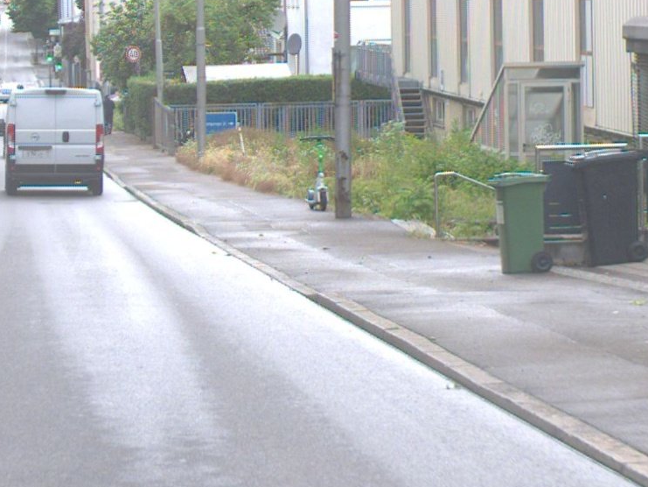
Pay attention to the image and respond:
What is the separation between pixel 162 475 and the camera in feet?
41.0

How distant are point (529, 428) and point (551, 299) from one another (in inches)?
341

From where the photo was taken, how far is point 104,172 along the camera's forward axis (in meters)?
61.6

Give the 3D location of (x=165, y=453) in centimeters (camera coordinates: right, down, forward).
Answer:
(-70, 92, 1320)

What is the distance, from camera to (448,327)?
2014cm

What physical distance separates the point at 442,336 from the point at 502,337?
0.43m

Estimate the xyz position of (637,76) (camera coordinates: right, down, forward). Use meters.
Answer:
(6.38, -3.39, 61.51)

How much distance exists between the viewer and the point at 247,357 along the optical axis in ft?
61.3

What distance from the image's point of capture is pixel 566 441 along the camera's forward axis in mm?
13728

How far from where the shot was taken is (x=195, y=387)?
54.0ft

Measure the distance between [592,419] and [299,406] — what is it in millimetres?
1861

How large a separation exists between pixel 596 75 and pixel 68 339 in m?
37.4

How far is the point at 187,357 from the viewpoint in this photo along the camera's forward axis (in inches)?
733

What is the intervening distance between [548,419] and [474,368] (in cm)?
257

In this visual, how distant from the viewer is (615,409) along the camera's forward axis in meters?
14.6

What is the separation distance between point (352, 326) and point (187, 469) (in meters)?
9.17

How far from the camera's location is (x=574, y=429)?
1387 centimetres

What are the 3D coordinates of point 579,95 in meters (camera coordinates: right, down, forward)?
(4.82, -2.78, 56.84)
